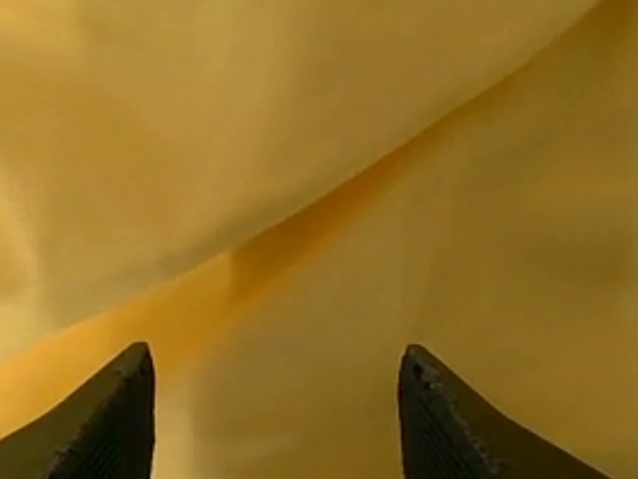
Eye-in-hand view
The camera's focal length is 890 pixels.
I'd like to know the distance between point column 39, row 475 and point column 504, row 71. (in centimetres) No need to be exact. Close to 11 centimeters.
I'd like to know the distance between point column 178, row 101 and point column 10, row 128. (in centimetres) No need to be exact. Close to 3 centimeters.
I'd like to know the distance between point column 506, row 288 and point column 636, row 220. (in centimetres) No need to be exact. Close to 3 centimeters.
What depth does the camera see point column 178, row 101 at? (in centimetres) No need to be exact. Approximately 17 centimeters.
is the camera less than 10 centimeters away from point column 292, row 245 No
